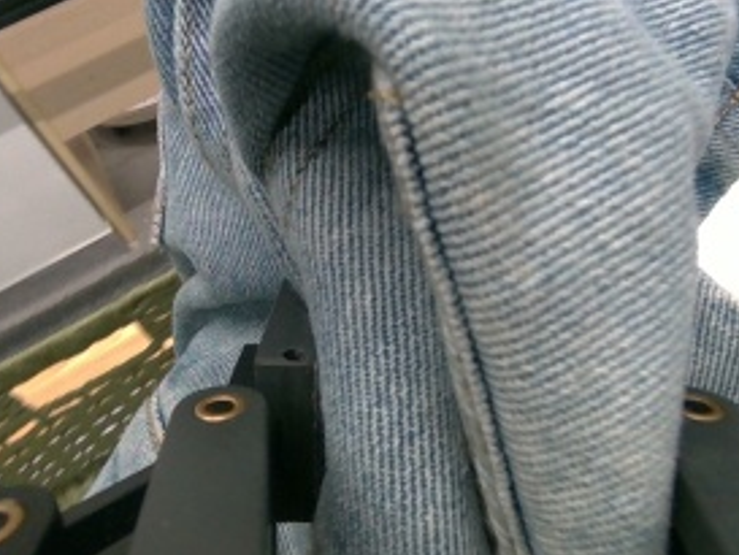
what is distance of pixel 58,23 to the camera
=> Roughly 1165 mm
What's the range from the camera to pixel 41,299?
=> Roughly 1460 mm
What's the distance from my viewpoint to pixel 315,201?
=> Roughly 71 mm
